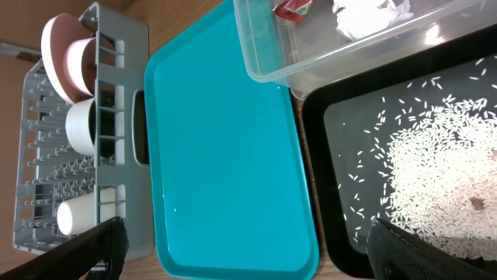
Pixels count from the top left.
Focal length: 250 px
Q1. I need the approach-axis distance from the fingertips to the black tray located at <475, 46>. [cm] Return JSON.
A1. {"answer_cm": 14.6}

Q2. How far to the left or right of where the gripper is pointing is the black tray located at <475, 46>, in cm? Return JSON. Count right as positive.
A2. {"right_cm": 18.6}

